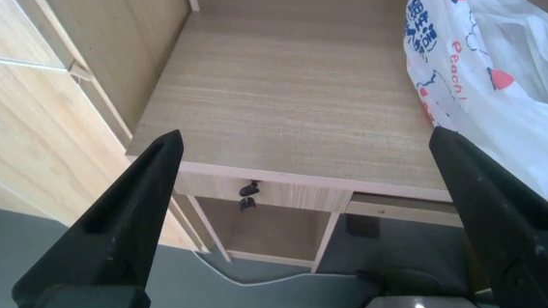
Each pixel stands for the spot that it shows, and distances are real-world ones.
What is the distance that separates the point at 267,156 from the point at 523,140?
0.944 feet

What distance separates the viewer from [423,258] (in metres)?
1.05

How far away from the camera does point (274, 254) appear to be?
926 mm

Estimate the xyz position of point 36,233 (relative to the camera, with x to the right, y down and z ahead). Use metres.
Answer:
(-0.835, 0.278, 1.121)

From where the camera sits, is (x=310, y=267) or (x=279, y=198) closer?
(x=279, y=198)

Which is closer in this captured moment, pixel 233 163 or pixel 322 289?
pixel 233 163

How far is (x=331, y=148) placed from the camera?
428 mm

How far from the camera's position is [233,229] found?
3.136ft

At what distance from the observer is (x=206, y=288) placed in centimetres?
100.7

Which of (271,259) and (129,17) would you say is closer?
(129,17)

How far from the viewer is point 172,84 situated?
49.1cm

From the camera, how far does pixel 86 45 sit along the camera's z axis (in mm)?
366

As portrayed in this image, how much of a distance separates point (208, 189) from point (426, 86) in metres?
0.36

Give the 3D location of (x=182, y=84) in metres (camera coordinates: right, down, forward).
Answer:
(-0.140, -0.107, 0.491)

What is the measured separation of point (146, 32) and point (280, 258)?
70.0 centimetres

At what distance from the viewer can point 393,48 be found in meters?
0.54

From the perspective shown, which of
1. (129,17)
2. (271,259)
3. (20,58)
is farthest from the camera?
(271,259)

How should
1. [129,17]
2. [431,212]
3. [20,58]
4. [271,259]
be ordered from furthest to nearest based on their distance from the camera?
1. [271,259]
2. [431,212]
3. [129,17]
4. [20,58]

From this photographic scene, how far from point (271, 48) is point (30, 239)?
1.12 meters

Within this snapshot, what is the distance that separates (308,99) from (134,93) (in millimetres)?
258

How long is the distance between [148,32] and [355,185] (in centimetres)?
37.8

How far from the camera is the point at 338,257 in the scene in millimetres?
1050

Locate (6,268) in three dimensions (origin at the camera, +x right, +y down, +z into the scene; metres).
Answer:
(-0.881, 0.378, 1.053)
